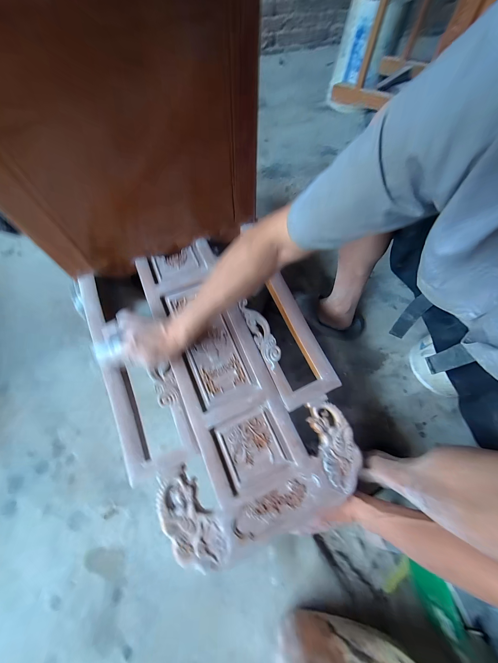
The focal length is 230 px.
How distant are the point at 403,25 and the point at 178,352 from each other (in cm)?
164.8

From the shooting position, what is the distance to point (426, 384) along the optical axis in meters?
0.60

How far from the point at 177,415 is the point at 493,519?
0.41 m

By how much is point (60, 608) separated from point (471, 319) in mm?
818

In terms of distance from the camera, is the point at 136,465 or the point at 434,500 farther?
the point at 136,465

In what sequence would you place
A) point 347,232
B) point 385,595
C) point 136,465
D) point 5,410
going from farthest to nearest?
1. point 5,410
2. point 385,595
3. point 136,465
4. point 347,232

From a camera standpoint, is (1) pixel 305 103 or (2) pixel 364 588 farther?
(1) pixel 305 103

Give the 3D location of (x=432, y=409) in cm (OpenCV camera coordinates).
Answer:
(46.3, 19.8, 58.0)

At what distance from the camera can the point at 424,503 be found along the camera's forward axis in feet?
0.95

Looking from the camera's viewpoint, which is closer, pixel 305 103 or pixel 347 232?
pixel 347 232

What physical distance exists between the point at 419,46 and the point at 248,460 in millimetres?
2370

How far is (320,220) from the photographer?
0.25m

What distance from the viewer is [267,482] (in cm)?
40.1

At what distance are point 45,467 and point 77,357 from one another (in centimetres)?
26.5

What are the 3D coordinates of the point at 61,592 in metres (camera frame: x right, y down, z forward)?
(-0.355, 0.496, 0.437)

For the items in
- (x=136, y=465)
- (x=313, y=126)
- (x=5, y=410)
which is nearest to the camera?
(x=136, y=465)

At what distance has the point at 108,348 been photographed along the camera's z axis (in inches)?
17.33

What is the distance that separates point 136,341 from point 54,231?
0.26 metres

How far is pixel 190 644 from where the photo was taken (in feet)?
1.34

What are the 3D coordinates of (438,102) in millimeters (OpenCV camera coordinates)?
(128, -154, 155)

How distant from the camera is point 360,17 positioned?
0.91 m

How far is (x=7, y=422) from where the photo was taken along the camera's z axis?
56.8cm

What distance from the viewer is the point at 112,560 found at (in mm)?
460
